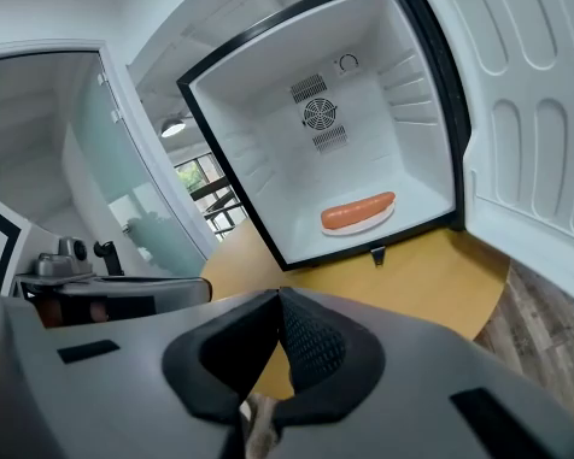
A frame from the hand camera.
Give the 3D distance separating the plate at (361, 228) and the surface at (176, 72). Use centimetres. Best guess: 343.4 cm.
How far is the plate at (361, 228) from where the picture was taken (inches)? It's about 15.0 in away.
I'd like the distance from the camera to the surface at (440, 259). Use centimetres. Looks like 28.8 cm.
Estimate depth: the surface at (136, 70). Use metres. About 1.009 m.
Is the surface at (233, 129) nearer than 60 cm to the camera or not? Yes
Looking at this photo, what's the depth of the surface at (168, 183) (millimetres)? Roughly 1119 mm.
